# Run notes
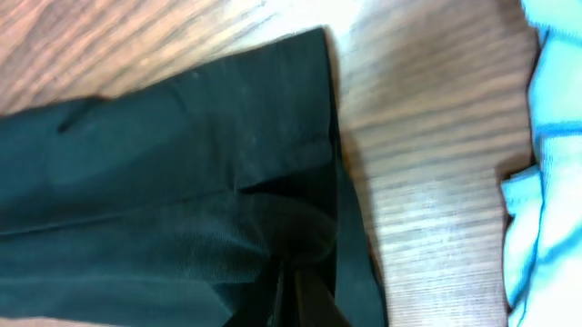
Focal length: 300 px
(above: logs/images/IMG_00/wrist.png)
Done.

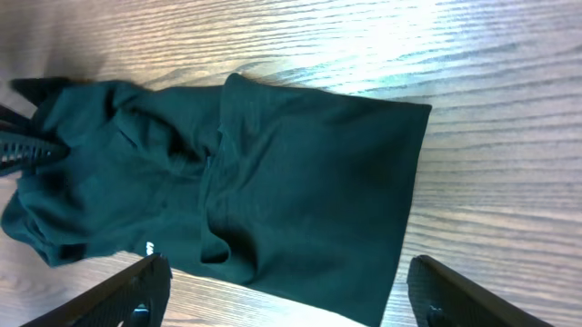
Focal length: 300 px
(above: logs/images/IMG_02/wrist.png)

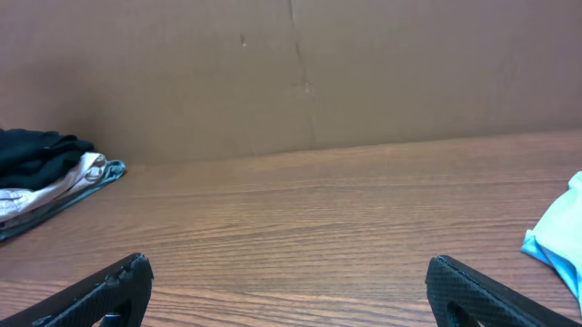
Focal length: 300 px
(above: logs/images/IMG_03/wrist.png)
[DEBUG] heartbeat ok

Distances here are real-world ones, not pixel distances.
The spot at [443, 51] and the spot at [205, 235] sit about 0.505 m from each other.
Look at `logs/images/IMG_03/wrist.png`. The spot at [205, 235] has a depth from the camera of 0.437 m.
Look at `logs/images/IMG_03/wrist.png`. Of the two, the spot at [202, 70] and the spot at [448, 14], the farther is the spot at [202, 70].
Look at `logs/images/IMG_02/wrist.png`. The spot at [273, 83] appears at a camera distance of 0.254 m.
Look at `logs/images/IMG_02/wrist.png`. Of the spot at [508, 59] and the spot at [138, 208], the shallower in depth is the spot at [508, 59].
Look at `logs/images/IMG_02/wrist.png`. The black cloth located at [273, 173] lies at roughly 0.249 m from the camera.
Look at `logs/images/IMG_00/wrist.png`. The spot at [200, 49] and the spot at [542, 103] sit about 0.158 m from each other.
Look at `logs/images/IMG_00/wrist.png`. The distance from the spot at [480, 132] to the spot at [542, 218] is 0.047 m.
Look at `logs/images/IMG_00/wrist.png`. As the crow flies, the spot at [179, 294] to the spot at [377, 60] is 0.208 m.
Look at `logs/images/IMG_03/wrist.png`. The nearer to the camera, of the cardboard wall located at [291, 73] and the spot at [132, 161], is the cardboard wall located at [291, 73].
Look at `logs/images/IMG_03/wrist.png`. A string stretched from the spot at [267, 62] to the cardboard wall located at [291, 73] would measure 0.051 m.
